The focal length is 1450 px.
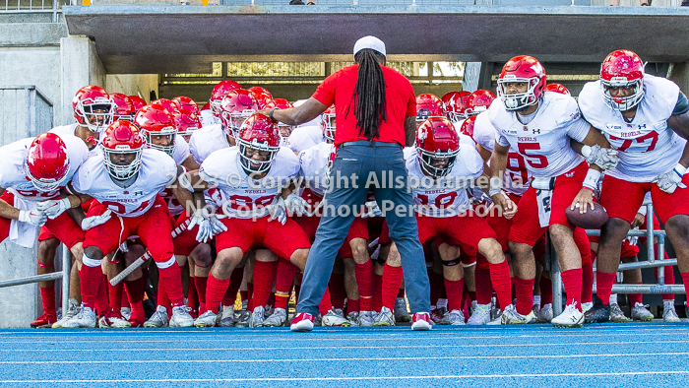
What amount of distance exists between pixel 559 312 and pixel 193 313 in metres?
2.78

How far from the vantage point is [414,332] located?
288 inches

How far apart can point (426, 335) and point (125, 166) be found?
3058 millimetres

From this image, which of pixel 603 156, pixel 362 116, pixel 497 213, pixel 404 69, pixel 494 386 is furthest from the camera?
pixel 404 69

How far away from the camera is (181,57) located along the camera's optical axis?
58.0 feet

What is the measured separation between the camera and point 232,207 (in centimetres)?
979

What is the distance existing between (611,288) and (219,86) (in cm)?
462

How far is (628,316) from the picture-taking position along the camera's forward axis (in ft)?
41.3

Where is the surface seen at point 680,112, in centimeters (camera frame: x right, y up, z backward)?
(198, 48, -852)

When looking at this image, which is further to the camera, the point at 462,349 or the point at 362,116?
the point at 362,116

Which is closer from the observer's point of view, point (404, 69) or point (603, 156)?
point (603, 156)

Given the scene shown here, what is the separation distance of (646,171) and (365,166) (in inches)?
94.9

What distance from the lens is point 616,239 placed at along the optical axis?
29.5ft

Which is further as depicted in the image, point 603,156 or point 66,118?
point 66,118

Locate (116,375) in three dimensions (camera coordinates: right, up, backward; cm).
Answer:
(-68, -55, -434)

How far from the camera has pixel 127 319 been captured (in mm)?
10625

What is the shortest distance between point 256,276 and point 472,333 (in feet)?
10.0

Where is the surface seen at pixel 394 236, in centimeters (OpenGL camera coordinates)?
(26, -22, -752)

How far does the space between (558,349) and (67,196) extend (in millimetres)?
5208

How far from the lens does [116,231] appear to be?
9828 mm

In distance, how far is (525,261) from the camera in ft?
31.3

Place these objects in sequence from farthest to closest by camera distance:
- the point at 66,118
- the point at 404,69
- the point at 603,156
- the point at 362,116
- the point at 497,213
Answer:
1. the point at 404,69
2. the point at 66,118
3. the point at 497,213
4. the point at 603,156
5. the point at 362,116

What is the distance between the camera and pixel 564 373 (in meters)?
4.21
